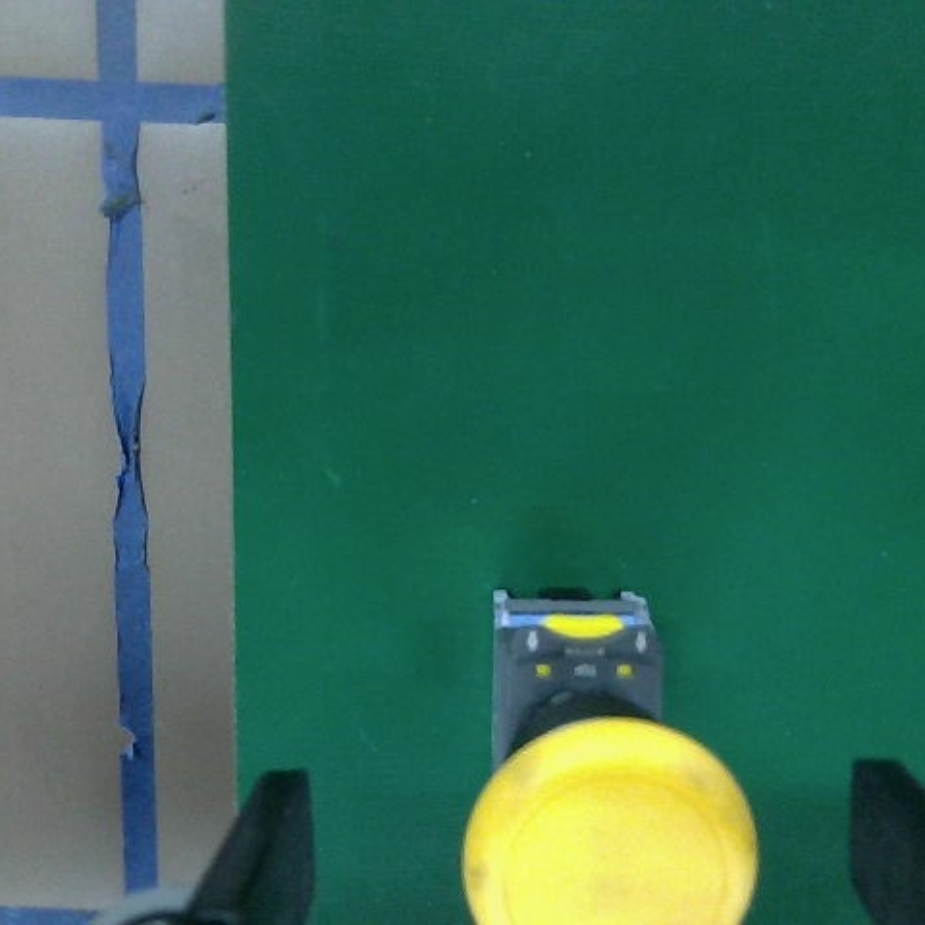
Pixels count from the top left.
gap fingertips the yellow button near (613, 823): 24 mm
